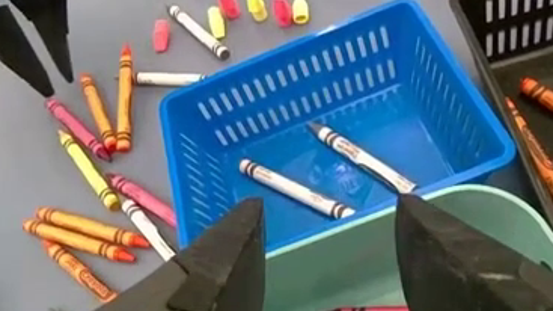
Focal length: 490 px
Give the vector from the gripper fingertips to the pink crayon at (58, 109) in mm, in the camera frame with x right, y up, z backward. (-183, 40, -262)
